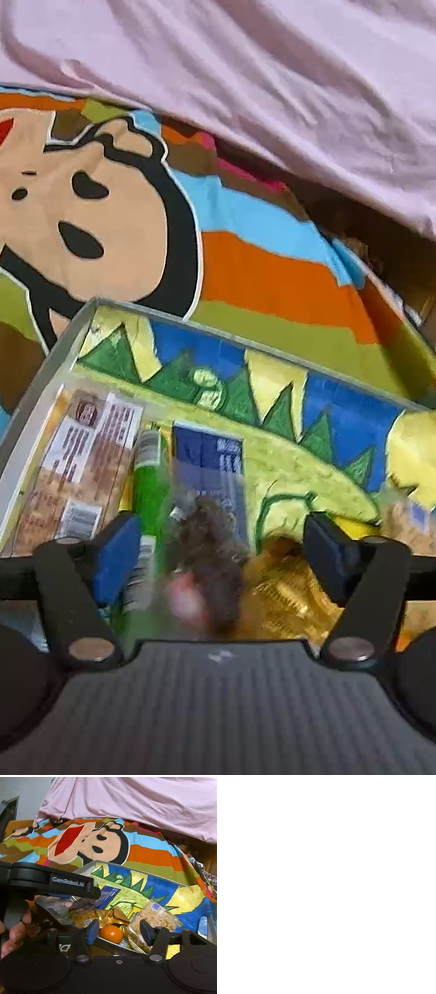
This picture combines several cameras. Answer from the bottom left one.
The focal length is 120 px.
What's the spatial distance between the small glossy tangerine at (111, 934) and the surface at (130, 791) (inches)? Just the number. 29.4
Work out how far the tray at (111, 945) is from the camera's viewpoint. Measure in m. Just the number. 0.158
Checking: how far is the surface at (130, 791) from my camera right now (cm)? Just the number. 56.8
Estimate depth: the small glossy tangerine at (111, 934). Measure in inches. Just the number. 6.6
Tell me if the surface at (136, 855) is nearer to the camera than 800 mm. Yes
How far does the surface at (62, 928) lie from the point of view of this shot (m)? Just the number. 0.192
